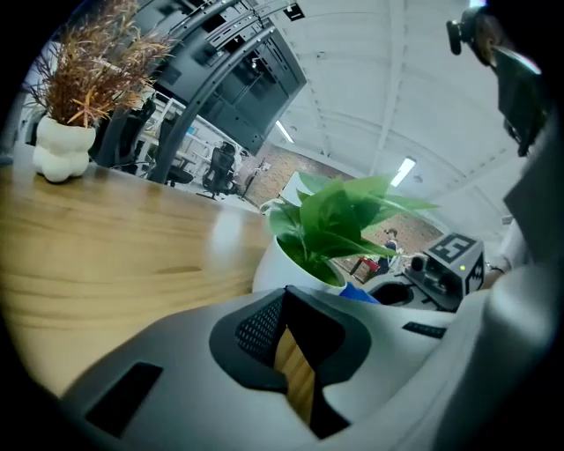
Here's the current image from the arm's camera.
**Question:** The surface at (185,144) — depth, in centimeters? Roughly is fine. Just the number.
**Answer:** 235

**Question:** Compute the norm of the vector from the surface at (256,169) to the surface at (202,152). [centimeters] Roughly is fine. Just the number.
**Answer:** 219

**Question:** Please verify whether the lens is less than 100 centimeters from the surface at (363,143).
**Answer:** no

